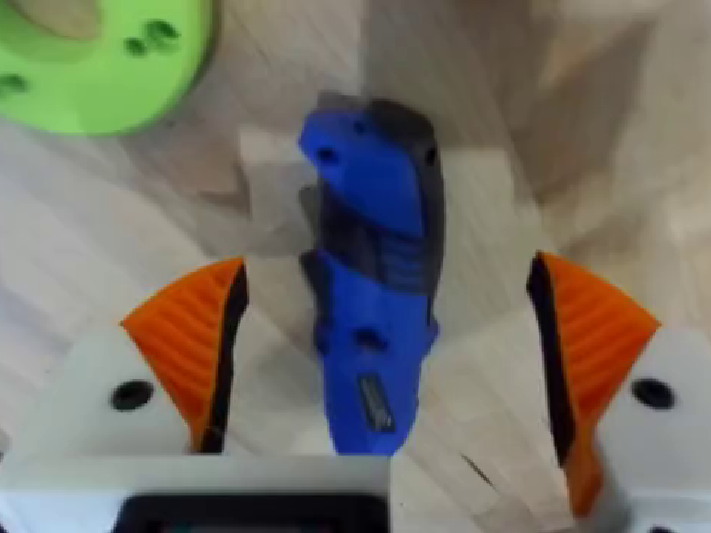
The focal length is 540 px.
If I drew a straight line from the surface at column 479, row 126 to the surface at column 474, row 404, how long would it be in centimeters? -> The 3D distance between the surface at column 479, row 126 and the surface at column 474, row 404 comes to 18.4 centimetres.
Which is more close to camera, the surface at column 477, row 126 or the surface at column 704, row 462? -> Comparing how far the surface at column 477, row 126 and the surface at column 704, row 462 are from the camera, the nearer is the surface at column 704, row 462.
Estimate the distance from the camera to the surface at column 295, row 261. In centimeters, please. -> The camera sees the surface at column 295, row 261 at a depth of 24.2 centimetres.
